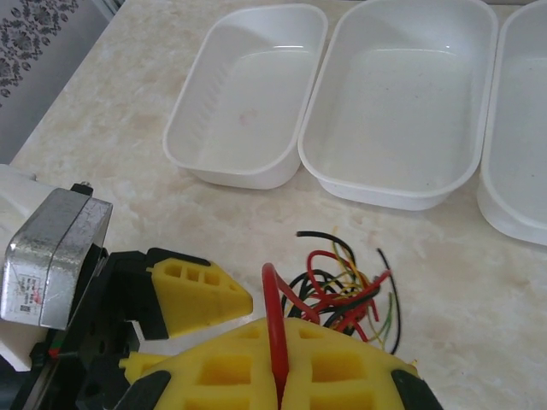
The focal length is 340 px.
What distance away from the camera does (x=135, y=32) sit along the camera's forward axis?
60.4cm

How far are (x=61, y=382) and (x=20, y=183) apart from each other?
0.292ft

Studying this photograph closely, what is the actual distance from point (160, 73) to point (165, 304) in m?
0.449

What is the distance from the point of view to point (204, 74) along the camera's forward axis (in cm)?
43.9

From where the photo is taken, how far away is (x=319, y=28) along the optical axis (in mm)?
410

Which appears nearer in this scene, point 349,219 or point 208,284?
point 208,284

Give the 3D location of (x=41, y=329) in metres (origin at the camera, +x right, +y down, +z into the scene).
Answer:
(-0.106, 0.055, 0.152)

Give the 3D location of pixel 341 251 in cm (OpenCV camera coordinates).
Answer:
(7.0, 4.4, 34.7)

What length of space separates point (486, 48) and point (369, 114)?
5.05 inches

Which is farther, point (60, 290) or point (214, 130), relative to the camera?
point (214, 130)

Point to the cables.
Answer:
(346,286)

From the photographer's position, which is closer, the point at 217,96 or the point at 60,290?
the point at 60,290

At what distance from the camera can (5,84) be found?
0.562 m

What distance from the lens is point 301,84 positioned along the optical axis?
1.455ft

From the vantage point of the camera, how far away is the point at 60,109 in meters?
0.573

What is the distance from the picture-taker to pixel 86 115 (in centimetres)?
54.7

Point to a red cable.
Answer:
[273, 300]

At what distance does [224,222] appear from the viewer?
39.8 centimetres

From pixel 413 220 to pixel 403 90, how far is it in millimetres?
165
